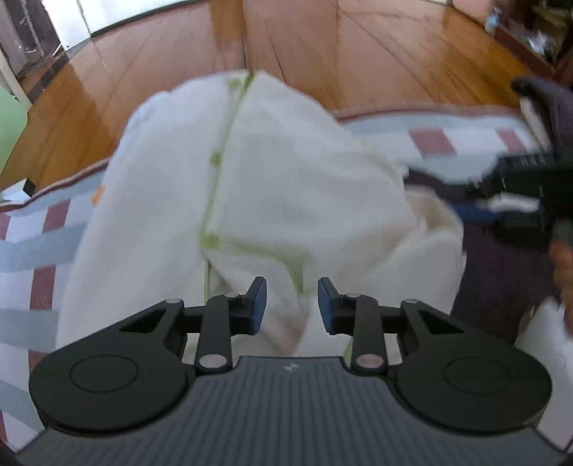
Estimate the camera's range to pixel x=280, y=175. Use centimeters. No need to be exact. I'd estimate 24 centimeters.
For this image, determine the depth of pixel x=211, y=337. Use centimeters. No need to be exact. Maybe 7 centimeters.
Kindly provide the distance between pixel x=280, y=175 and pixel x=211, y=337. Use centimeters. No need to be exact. It's about 19 centimeters.
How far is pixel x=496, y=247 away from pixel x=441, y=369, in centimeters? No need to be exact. Straight line: 30 centimeters.
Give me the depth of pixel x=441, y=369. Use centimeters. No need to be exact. It's 5 centimeters away.
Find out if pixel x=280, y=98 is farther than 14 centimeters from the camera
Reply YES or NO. YES
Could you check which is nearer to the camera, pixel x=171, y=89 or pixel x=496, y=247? Pixel x=496, y=247 is nearer the lens.
